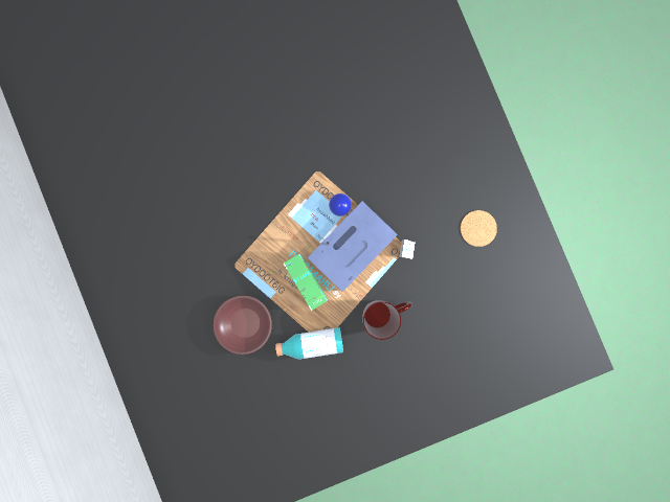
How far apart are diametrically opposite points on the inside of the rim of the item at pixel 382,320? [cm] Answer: 8.0
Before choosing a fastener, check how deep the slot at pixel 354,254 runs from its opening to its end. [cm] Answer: 0.5
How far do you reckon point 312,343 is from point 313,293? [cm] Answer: 12.2
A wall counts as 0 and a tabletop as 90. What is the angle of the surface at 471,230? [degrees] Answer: 90
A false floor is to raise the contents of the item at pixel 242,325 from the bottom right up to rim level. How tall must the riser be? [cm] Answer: 3.4
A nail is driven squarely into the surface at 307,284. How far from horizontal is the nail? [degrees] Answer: 90
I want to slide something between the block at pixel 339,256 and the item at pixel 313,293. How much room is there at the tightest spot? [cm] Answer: 1.1
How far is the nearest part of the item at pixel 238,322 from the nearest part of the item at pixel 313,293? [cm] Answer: 9.5
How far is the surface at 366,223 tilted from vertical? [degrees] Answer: 90
